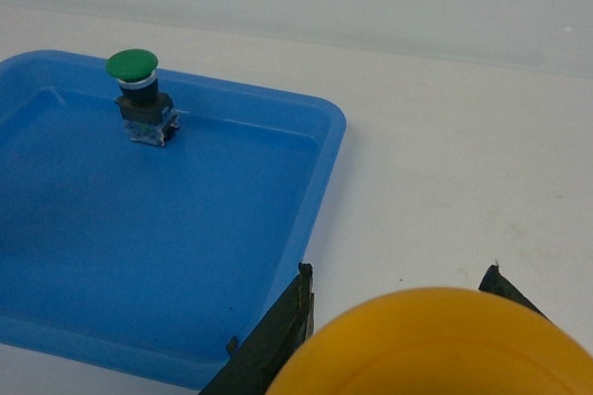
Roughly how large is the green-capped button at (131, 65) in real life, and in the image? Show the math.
Physical span ≈ 3.8 cm
Opposite edges: (105, 65), (157, 65)
Span in pixels = 157 − 105 = 52 px
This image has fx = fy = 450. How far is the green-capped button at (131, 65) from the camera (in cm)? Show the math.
Depth = focal length × physical span ÷ span in pixels = 450 × 3.8 ÷ 52 = 32.9 cm
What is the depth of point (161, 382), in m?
0.26
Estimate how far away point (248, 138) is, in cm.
40.3
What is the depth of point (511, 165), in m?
0.41
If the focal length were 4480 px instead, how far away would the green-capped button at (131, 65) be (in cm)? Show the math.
Depth = focal length × physical span ÷ span in pixels = 4480 × 3.8 ÷ 52 = 327.4 cm
